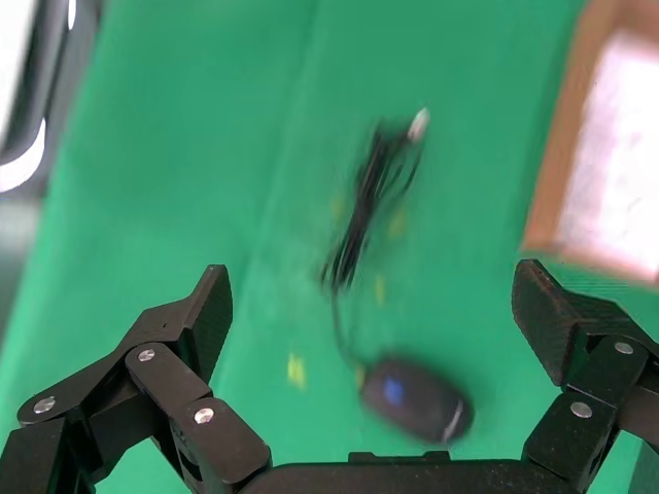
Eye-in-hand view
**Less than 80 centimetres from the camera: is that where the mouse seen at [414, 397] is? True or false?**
True.

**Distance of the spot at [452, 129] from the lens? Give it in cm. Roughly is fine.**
The depth is 39 centimetres.

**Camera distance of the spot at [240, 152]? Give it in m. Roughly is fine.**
I'd estimate 0.36 metres.

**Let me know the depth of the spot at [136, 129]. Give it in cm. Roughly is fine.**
The camera is 34 centimetres from the spot at [136, 129].

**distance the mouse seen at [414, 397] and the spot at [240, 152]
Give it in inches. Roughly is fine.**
Straight line: 10 inches.

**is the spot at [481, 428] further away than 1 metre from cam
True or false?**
False.

